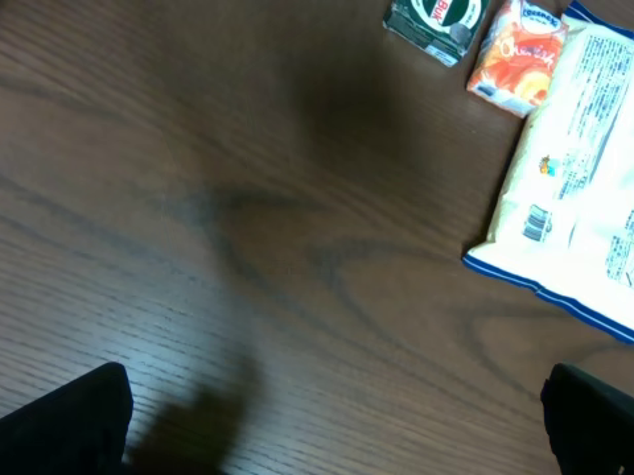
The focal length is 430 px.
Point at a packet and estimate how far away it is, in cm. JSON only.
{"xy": [522, 45], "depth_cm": 30.4}
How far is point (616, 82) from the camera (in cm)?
30.6
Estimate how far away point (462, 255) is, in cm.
31.7
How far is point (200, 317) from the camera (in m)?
0.274
